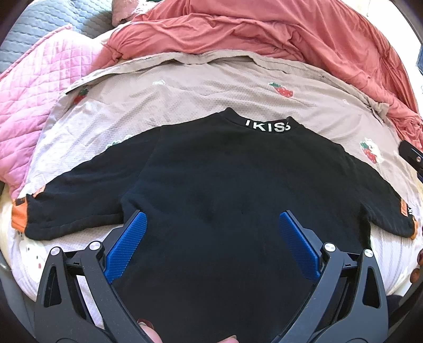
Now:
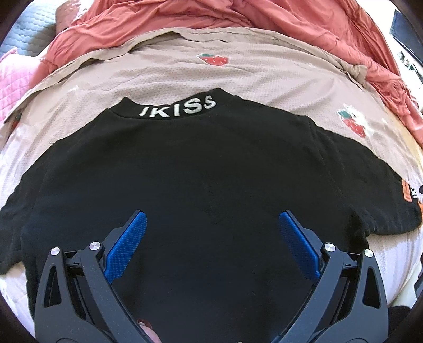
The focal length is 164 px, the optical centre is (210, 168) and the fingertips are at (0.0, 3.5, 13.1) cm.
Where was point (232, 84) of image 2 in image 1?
[296, 113]
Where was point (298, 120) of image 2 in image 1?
[334, 146]
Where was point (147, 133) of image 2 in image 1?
[251, 139]
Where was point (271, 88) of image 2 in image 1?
[319, 121]
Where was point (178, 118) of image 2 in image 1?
[270, 133]
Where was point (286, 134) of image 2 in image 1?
[328, 154]
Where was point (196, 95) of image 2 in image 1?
[281, 120]
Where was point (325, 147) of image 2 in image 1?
[349, 165]
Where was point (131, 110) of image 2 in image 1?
[237, 118]
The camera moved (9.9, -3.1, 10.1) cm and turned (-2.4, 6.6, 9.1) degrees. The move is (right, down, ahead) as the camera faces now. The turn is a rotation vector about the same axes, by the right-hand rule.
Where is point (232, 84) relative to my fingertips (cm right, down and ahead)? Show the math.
Match in image 1: (296, 113)
Lens distortion: too large to triangulate
Depth ≈ 22.7 cm
Right of the camera ≈ 3.3 cm
Down from the camera ≈ -13.1 cm
From the fingertips = (right, down, depth) − fingertips = (3.3, -13.1, 22.7) − (0.0, 3.5, 13.1) = (3.3, -16.6, 9.6) cm
If I closed now, would that point be between the fingertips? no
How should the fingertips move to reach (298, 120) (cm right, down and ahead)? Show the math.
Match in image 1: (334, 146)
Lens distortion: too large to triangulate
Depth ≈ 18.5 cm
Right of the camera ≈ 11.4 cm
Down from the camera ≈ -6.3 cm
From the fingertips = (right, down, depth) − fingertips = (11.4, -6.3, 18.5) − (0.0, 3.5, 13.1) = (11.4, -9.8, 5.4) cm
If I closed now, would that point be between the fingertips? no
